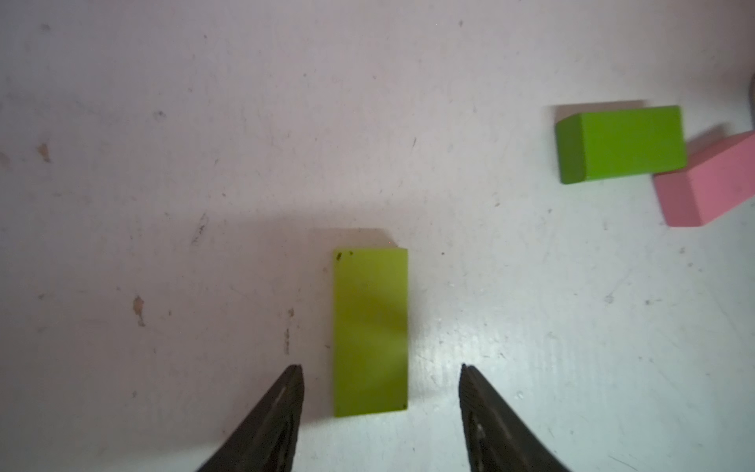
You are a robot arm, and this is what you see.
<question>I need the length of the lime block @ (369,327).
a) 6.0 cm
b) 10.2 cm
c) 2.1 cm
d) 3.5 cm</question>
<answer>a</answer>
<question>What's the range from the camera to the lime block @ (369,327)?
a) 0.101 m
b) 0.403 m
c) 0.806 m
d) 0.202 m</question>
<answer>a</answer>
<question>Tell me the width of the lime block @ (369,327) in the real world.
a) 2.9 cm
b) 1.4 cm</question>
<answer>a</answer>
